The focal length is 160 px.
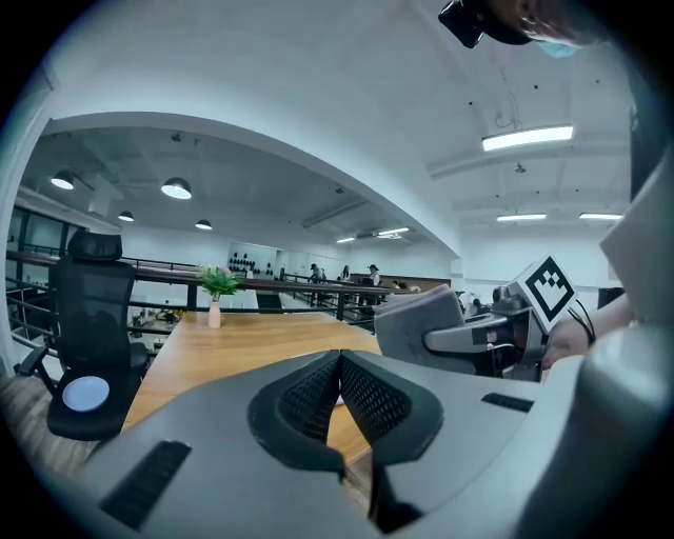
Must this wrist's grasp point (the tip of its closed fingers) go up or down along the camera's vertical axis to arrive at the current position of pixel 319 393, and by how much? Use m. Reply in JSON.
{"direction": "down", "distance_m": 0.019}

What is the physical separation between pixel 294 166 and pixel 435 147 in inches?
110.83

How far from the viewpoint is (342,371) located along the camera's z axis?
0.326ft

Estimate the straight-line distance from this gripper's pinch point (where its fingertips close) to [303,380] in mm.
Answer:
47

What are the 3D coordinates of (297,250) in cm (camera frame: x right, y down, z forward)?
(-140.3, -74.3, 550.6)

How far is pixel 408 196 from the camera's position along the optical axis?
239.5 centimetres

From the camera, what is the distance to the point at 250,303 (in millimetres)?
3688

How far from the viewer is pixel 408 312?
0.664ft

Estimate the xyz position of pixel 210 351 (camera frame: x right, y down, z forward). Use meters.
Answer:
(-0.465, 0.294, 0.453)

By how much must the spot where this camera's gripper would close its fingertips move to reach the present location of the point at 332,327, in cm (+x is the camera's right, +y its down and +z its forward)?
(-3.9, 31.7, 88.2)

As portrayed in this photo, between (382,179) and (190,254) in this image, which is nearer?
(382,179)

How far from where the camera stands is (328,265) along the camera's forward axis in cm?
562.1

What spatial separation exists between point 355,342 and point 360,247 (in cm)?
522.8

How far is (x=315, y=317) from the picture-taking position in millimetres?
1183

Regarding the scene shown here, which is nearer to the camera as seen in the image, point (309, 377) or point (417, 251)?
point (309, 377)

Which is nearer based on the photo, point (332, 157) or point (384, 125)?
point (332, 157)

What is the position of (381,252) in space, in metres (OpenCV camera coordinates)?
(1.646, -0.694, 5.694)

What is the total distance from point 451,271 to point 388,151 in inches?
160.49

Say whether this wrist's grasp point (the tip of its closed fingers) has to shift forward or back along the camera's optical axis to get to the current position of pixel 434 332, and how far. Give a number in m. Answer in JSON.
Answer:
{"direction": "forward", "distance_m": 0.069}

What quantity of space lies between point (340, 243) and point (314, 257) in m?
1.10

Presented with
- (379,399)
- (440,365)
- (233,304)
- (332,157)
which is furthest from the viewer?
(233,304)

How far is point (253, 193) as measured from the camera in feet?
13.04

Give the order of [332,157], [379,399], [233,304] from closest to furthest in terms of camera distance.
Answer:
[379,399]
[332,157]
[233,304]

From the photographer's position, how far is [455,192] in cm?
305.2

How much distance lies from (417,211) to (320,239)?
374.7 centimetres

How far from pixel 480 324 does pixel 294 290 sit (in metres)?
1.30

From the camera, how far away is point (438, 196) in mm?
3189
